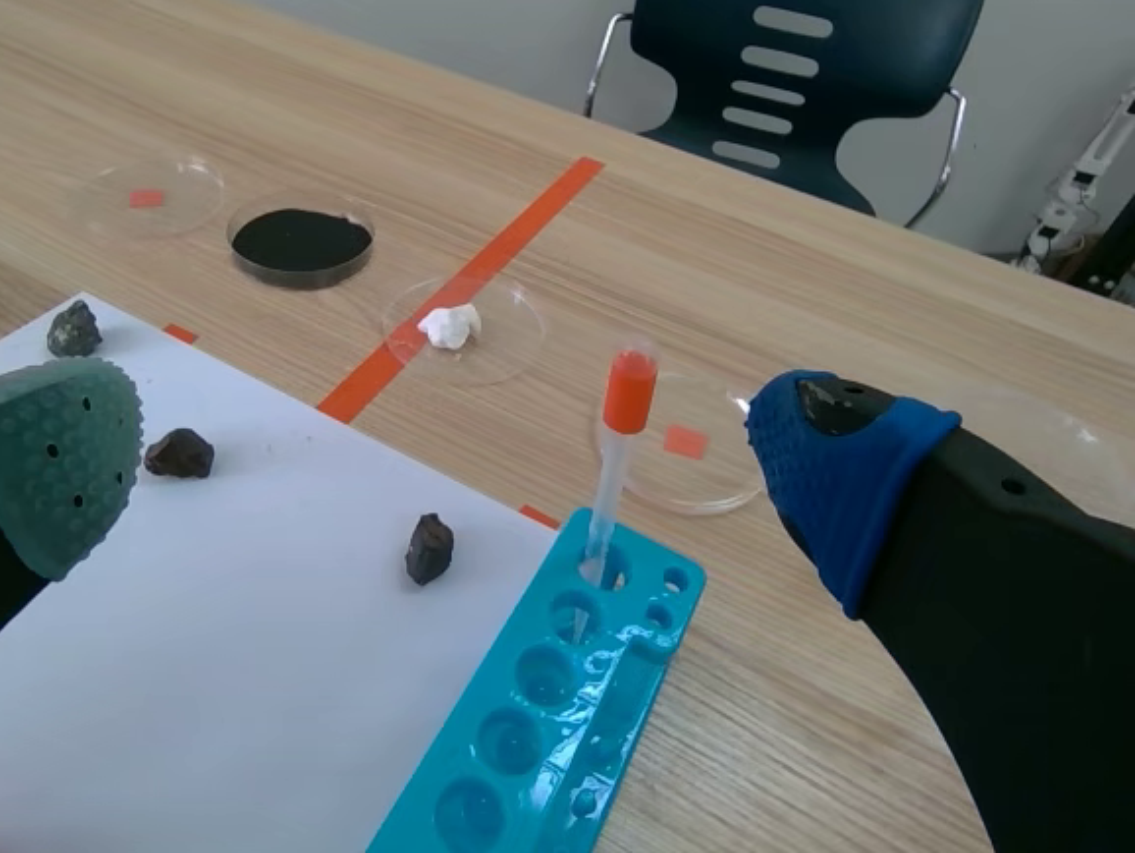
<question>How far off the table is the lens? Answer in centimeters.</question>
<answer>29.3</answer>
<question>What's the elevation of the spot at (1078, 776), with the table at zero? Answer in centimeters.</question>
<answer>22.8</answer>
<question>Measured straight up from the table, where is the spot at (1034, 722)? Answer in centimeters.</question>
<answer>22.7</answer>
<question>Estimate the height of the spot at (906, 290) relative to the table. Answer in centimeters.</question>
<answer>0.0</answer>
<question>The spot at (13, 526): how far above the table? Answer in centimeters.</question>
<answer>21.3</answer>
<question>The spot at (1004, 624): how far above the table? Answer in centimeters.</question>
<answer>23.1</answer>
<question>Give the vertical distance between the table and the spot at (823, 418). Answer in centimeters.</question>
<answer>22.4</answer>
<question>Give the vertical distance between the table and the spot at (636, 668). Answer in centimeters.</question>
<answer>6.6</answer>
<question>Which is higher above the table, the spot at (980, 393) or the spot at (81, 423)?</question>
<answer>spot at (81, 423)</answer>
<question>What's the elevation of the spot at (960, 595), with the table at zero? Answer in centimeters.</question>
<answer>22.7</answer>
